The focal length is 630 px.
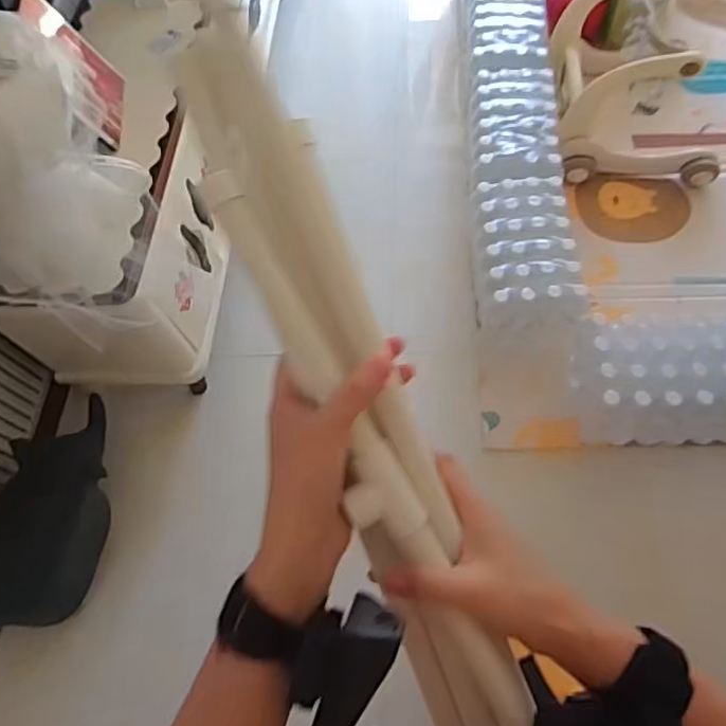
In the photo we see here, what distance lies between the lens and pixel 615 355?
125.2 cm

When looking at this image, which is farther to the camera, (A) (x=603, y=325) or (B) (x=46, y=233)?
(A) (x=603, y=325)

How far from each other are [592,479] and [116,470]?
1260mm

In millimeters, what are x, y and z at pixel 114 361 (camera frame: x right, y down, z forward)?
(-534, -16, 1454)

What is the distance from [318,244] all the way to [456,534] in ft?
0.628

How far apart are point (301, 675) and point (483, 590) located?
0.371ft

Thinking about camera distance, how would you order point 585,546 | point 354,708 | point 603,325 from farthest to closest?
point 585,546 > point 603,325 > point 354,708

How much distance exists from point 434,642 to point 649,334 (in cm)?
103.0

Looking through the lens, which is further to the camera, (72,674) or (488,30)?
(488,30)

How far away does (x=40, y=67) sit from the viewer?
88.5cm

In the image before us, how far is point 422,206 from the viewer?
1.782m

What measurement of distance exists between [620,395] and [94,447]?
3.520ft

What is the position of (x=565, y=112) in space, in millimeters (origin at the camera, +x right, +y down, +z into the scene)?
(550, -674, 1587)

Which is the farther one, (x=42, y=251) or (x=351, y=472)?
(x=42, y=251)

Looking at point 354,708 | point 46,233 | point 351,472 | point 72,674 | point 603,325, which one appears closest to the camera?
point 354,708

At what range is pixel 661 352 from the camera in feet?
4.113

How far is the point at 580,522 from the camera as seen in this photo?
6.296 ft

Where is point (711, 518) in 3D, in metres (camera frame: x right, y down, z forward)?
(0.884, 0.380, 1.610)

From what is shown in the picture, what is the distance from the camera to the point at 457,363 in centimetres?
154.2

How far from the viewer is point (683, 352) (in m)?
1.245

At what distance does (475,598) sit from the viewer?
38.6 centimetres

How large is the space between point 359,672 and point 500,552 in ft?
0.363

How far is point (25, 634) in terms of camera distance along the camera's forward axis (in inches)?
55.34
